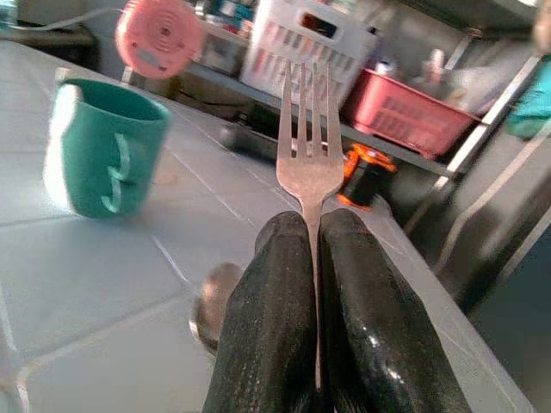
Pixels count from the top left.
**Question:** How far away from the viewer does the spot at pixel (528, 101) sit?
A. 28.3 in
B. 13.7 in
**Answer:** A. 28.3 in

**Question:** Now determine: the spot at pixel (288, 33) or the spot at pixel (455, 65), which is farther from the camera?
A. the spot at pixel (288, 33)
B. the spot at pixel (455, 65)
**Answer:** B. the spot at pixel (455, 65)

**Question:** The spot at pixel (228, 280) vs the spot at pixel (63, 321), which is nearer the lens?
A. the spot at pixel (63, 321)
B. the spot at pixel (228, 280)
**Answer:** A. the spot at pixel (63, 321)

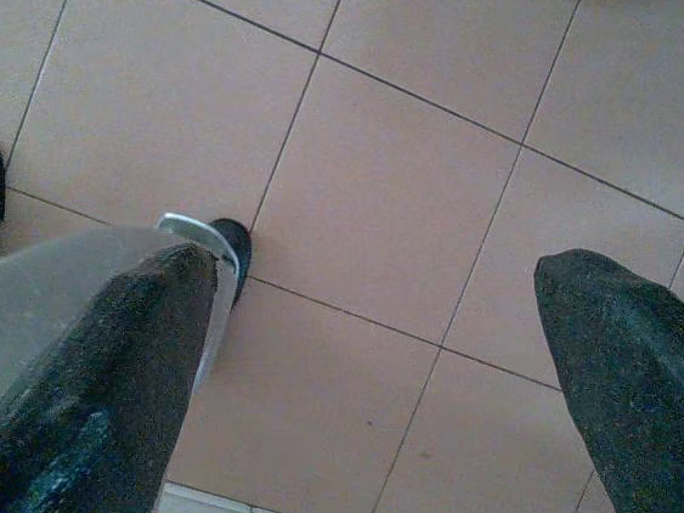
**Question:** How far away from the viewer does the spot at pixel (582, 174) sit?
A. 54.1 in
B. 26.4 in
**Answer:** B. 26.4 in

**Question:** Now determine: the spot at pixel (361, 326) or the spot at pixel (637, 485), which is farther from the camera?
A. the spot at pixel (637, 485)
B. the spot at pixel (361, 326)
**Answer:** B. the spot at pixel (361, 326)

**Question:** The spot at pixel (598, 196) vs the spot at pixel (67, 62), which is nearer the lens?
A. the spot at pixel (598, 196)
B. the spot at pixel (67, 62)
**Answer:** B. the spot at pixel (67, 62)

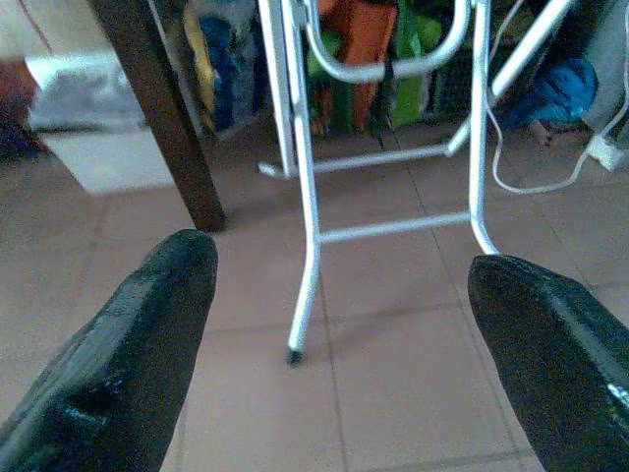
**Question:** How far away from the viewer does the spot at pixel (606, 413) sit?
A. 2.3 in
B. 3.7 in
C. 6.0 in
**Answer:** A. 2.3 in

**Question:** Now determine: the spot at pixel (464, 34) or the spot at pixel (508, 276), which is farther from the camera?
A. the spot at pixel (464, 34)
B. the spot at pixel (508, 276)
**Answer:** A. the spot at pixel (464, 34)

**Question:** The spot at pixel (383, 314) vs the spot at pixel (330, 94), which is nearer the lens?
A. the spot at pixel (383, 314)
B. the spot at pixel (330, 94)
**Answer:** A. the spot at pixel (383, 314)

